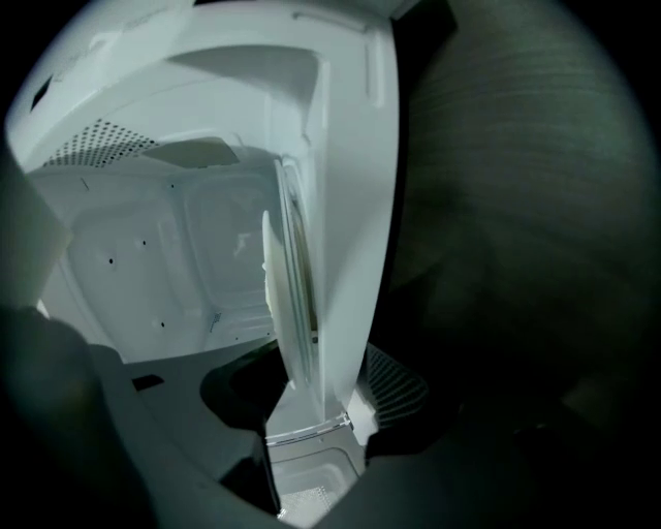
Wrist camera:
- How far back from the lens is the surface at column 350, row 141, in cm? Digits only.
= 3.8
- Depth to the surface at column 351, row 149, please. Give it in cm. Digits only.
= 3.9
